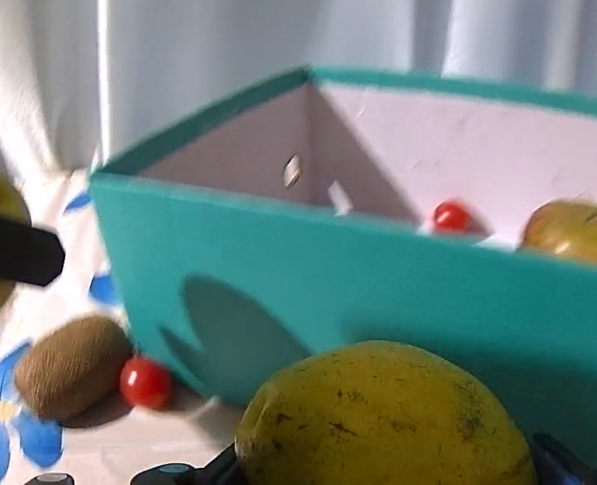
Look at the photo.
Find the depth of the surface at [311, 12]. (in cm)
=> 51.9 cm, roughly.
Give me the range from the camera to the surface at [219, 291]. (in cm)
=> That's 21.8 cm.
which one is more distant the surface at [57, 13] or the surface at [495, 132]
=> The surface at [57, 13] is deeper.
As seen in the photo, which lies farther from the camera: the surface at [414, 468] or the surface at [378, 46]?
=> The surface at [378, 46] is further away.
